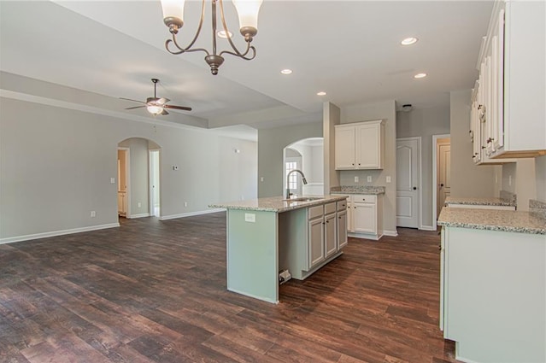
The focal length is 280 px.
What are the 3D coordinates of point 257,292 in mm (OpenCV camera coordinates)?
(-151, 1092, 2772)

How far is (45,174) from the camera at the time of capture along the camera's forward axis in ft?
18.4

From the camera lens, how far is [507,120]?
5.63 feet

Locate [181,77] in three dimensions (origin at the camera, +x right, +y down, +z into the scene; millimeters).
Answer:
(-1481, -1689, 4570)

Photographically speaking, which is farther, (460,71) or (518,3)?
(460,71)

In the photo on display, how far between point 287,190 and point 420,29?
2.21m

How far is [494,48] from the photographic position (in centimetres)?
195

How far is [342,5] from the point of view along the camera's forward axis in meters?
2.29

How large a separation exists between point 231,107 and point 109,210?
379cm

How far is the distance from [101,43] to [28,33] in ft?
2.34

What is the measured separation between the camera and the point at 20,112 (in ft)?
17.2

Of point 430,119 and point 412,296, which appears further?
point 430,119

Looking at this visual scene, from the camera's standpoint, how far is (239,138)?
1051 cm

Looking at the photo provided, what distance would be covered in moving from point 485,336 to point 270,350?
1.35 m

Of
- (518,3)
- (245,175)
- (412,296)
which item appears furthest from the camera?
(245,175)

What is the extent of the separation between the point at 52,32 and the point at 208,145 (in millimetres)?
6124

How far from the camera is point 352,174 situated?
19.1 ft

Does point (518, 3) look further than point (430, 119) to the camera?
No

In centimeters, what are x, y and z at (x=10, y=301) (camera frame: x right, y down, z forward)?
(-254, 116, 273)

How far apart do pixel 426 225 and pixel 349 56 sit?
440 cm

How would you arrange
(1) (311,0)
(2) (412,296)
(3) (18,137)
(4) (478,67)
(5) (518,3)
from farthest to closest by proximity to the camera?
(3) (18,137) → (4) (478,67) → (2) (412,296) → (1) (311,0) → (5) (518,3)

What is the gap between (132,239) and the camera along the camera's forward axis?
17.9 ft

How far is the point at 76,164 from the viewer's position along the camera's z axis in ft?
19.9
